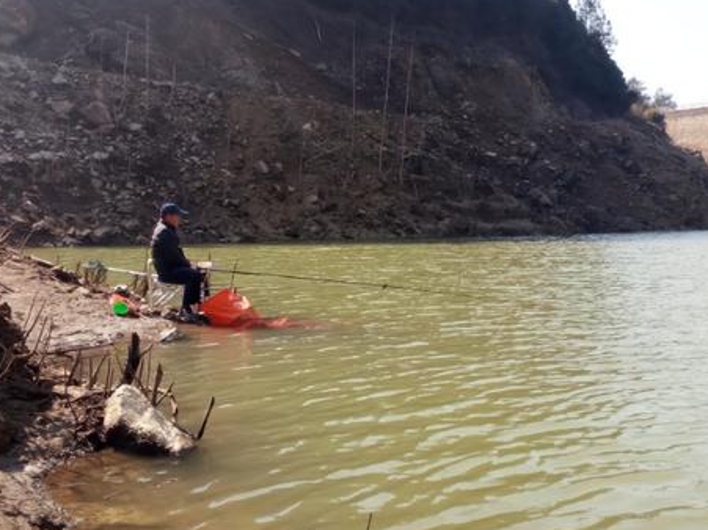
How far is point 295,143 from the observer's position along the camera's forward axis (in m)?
32.4

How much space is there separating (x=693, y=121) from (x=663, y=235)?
4154 cm

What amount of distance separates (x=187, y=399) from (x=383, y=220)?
24.8 metres

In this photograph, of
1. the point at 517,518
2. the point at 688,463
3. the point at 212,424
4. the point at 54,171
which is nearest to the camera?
the point at 517,518

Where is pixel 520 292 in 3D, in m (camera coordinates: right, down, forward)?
(2.87, 0.47, 14.14)

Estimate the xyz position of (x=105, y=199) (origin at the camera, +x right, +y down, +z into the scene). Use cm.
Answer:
(-809, -213, 2671)

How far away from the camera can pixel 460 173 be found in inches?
1403

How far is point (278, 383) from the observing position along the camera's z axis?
24.1 ft

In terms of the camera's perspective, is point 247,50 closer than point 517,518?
No

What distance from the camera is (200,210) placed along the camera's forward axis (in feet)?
93.3

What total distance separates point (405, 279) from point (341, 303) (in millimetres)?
3799

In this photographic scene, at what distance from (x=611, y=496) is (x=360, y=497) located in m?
1.41

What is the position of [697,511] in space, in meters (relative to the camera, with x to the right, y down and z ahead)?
(1.83, 1.32, 4.38)

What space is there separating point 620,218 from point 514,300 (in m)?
28.2

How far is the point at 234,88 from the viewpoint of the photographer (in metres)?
34.6

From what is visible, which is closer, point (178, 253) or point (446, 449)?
point (446, 449)

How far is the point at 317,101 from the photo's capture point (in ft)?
118

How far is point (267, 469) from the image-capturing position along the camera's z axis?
5.05 meters

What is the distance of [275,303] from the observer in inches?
509

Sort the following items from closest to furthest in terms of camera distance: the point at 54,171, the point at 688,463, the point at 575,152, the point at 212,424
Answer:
the point at 688,463
the point at 212,424
the point at 54,171
the point at 575,152

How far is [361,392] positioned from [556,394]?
1633 millimetres

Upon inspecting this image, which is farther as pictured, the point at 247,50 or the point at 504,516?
the point at 247,50

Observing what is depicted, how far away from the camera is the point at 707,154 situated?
222ft
